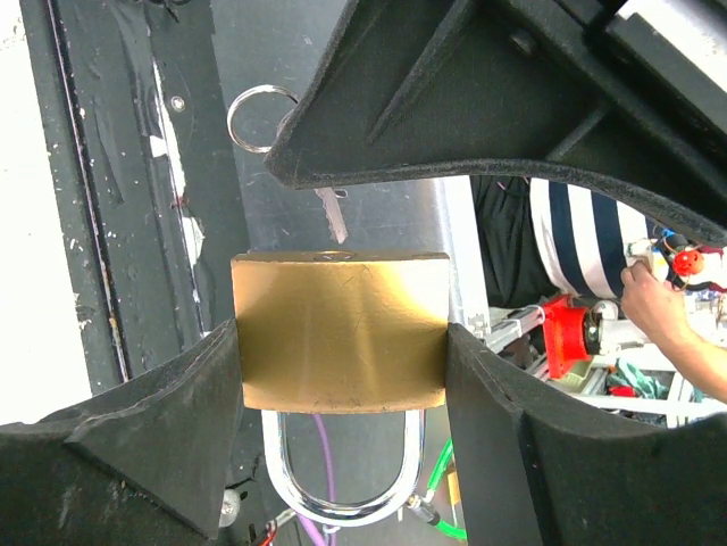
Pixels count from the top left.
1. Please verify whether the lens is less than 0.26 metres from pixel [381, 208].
no
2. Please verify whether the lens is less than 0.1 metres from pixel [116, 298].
no
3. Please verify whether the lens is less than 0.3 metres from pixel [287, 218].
no
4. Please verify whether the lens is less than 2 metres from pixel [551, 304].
yes
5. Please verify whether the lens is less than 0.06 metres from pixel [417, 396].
no
